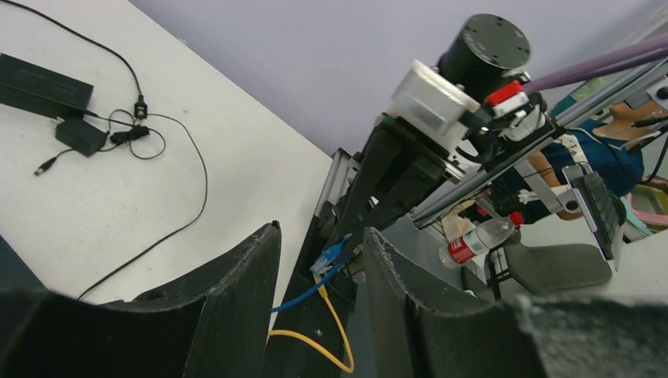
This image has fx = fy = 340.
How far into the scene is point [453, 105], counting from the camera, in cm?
20.1 centimetres

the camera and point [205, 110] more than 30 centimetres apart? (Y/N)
Y

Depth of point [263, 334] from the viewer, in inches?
4.6 inches

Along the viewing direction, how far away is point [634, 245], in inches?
83.2 inches

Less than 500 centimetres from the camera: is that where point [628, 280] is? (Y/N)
Y

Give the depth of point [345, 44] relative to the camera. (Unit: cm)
73.7 centimetres

